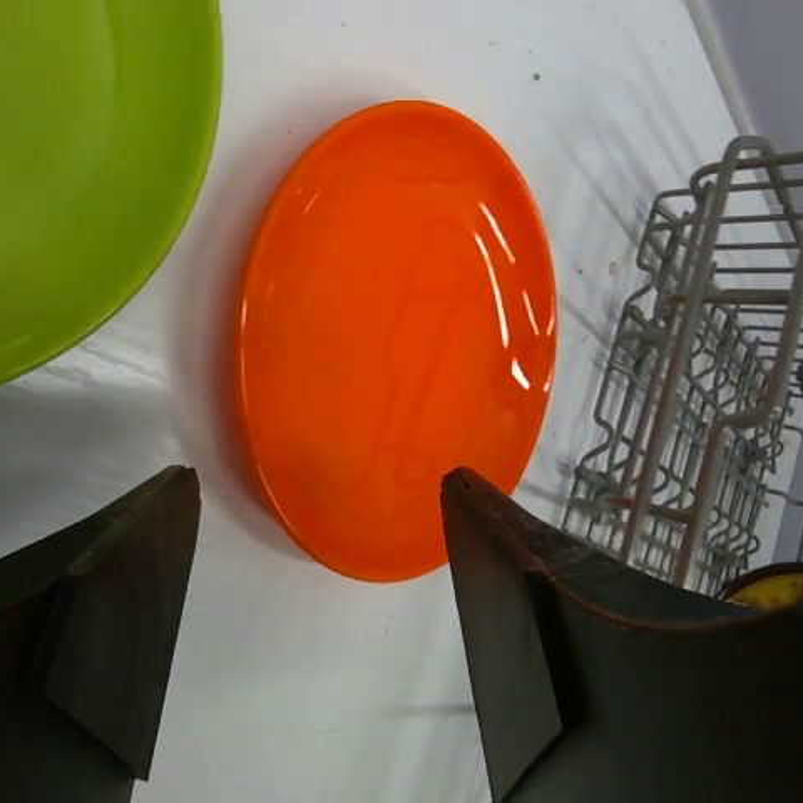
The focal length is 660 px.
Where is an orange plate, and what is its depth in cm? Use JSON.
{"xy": [398, 327], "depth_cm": 21.8}
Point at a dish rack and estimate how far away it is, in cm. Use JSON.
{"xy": [748, 325], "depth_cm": 46.3}
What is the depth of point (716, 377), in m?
0.421
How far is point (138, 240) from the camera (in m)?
0.142
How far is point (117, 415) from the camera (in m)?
0.159
